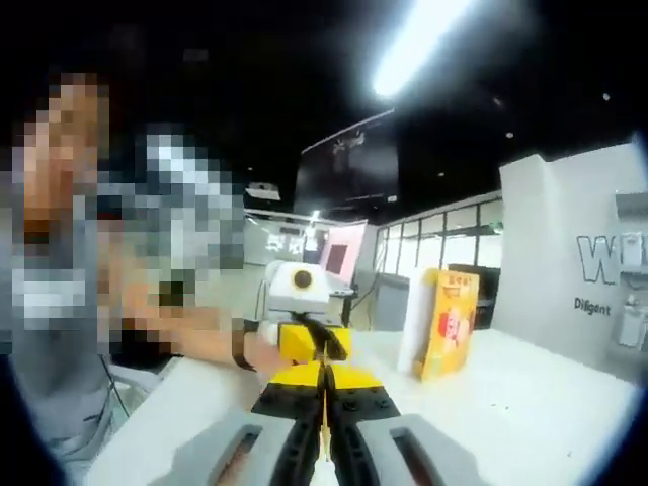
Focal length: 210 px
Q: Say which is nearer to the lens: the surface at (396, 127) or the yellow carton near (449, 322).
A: The yellow carton near (449, 322).
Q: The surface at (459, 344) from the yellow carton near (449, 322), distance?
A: 8.3cm.
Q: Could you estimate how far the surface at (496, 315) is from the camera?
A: 199.4cm.
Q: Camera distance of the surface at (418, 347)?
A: 41.0cm.
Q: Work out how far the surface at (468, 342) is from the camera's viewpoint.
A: 42.1cm.
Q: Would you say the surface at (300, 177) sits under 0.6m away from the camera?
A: No.
